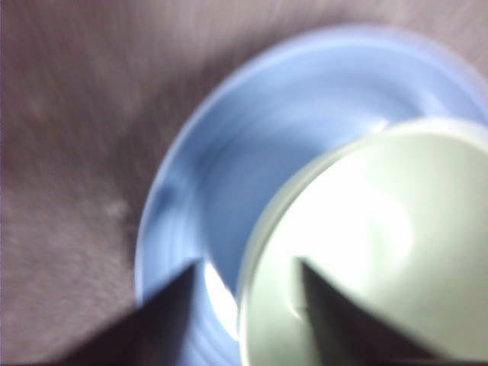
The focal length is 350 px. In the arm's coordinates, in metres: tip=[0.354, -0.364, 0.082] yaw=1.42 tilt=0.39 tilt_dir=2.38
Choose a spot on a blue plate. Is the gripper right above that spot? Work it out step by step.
Blue plate: pixel (329, 87)
Spot straight below the gripper: (230, 241)
Gap right in the image ~ 0.046 m
Gap up in the image ~ 0.074 m
Image right, in the arm's axes = (cos(yaw), sin(yaw)) = (cos(1.42), sin(1.42)) = (0.150, 0.989)
Image up, in the arm's axes = (-sin(yaw), cos(yaw)) = (-0.989, 0.150)
Move = gap right * image right + gap up * image up = 0.046 * (0.150, 0.989) + 0.074 * (-0.989, 0.150) = (-0.066, 0.057) m
Goal = tip + move = (0.354, -0.364) + (-0.066, 0.057) = (0.288, -0.307) m
Length of the move = sqrt((-0.066)**2 + 0.057**2) = 0.087 m
Lined up (within 0.02 m)? 0.087 >= 0.02, so no
